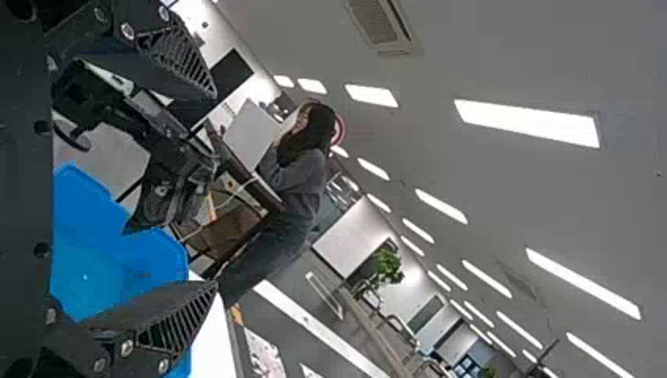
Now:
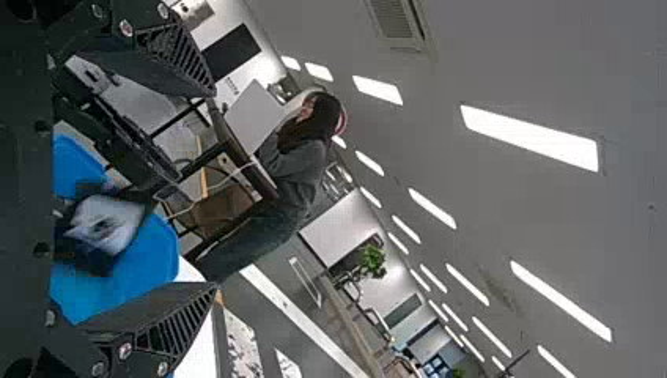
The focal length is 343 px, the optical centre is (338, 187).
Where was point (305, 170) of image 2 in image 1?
[308, 181]
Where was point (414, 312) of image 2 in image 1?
[437, 314]
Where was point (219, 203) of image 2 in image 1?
[228, 225]
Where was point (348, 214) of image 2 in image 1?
[358, 223]
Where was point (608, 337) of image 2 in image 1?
[636, 315]
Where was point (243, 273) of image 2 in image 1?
[260, 291]
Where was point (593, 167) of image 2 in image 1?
[594, 144]
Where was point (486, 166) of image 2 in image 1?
[488, 156]
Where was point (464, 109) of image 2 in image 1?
[460, 103]
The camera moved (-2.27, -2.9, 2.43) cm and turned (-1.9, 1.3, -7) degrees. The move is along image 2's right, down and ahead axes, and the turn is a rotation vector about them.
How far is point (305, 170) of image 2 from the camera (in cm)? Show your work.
In image 1: (308, 181)
Lens distortion: small
With the camera's turn undone = (308, 181) rotated by (1.9, -1.3, 7) degrees = (302, 166)
Parallax in y = 166 - 170 = -4 px, too small to triangulate
Estimated depth ≈ 179.5 cm
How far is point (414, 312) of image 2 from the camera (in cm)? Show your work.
In image 1: (437, 314)
Lens distortion: small
With the camera's turn undone = (437, 314) rotated by (1.9, -1.3, 7) degrees = (412, 311)
Parallax in x = 412 - 414 = -2 px, too small to triangulate
Estimated depth ≈ 848.7 cm
